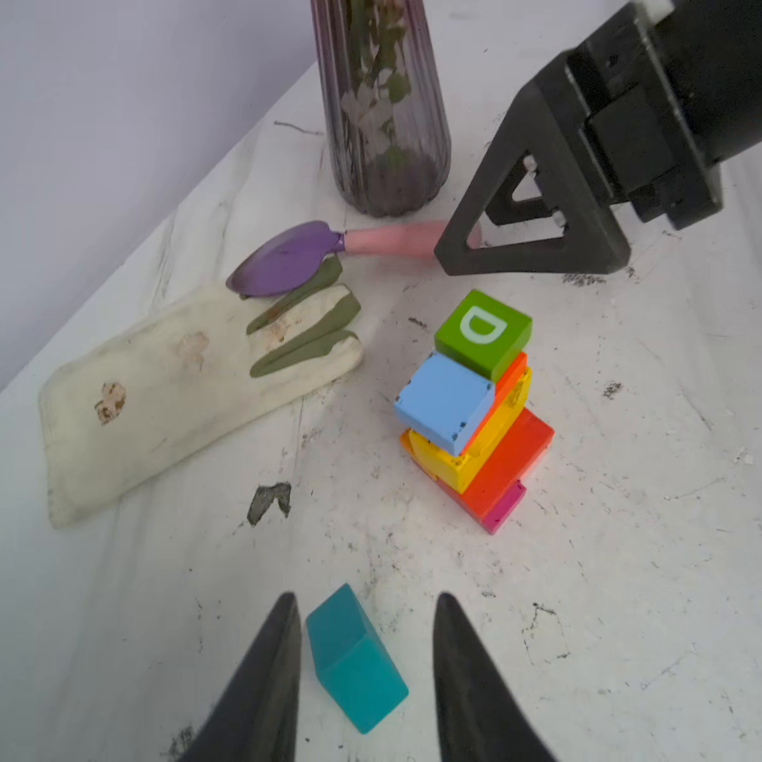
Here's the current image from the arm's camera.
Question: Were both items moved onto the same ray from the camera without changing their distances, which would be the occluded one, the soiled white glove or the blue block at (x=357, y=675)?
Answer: the soiled white glove

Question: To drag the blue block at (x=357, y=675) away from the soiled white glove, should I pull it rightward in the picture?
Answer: yes

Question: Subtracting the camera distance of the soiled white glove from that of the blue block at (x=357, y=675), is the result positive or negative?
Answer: negative

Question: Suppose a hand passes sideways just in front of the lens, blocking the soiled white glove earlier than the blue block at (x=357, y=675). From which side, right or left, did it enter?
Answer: left

